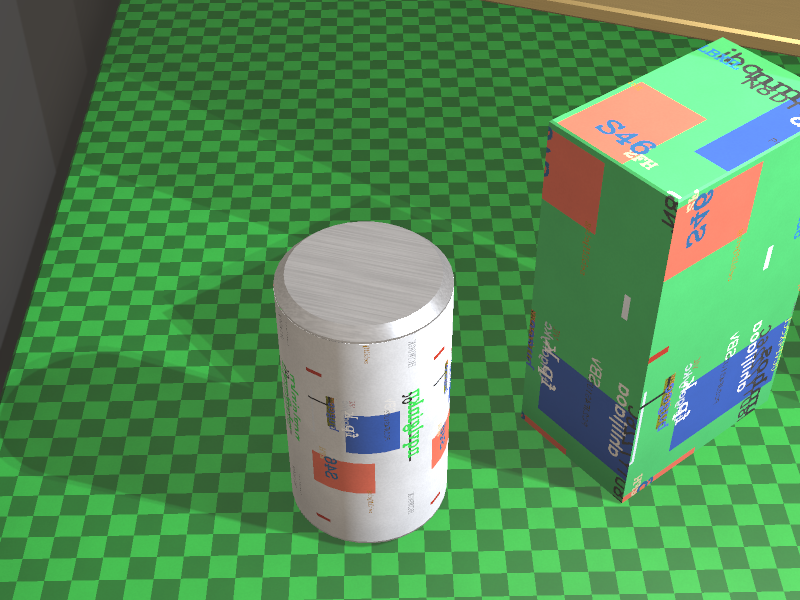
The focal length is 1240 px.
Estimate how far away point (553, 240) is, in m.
0.482
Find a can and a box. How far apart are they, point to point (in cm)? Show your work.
Can: pixel (366, 377), depth ~ 43.9 cm
Box: pixel (664, 263), depth ~ 43.5 cm
Offset in the image plane ~ 11.2 cm
Depth offset = 43.9 - 43.5 = 0.4 cm
Total distance = sqrt(offset in the image plane**2 + depth offset**2) = sqrt(11.2**2 + 0.4**2) = 11.2 cm
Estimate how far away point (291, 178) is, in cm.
69.5
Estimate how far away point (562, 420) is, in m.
0.533
